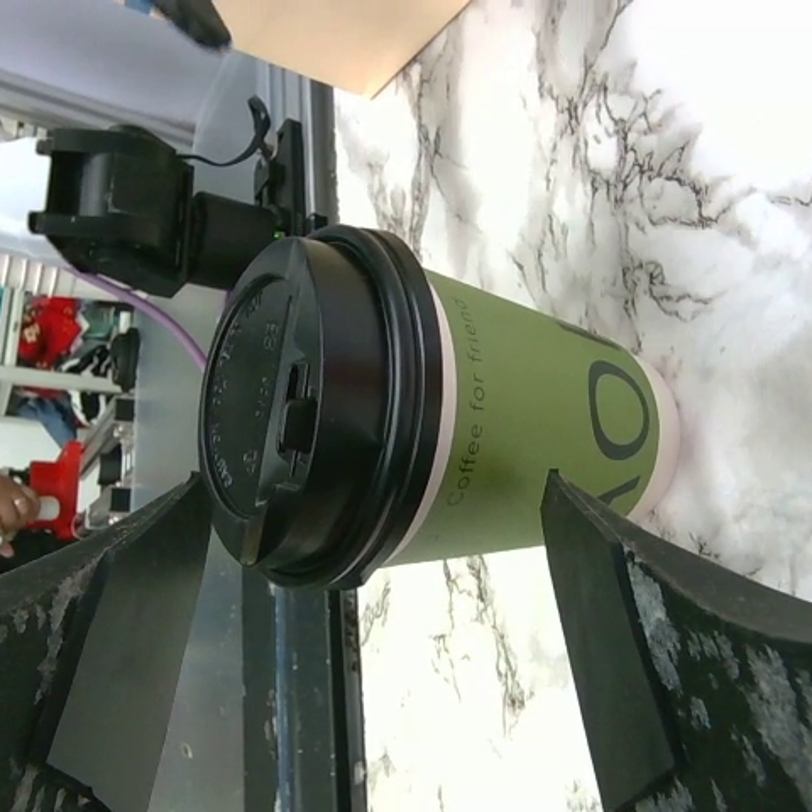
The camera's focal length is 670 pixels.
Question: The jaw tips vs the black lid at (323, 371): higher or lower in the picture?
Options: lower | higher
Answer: lower

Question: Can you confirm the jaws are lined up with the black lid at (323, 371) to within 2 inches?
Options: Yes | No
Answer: Yes

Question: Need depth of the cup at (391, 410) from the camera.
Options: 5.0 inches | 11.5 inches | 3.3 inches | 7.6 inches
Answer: 5.0 inches

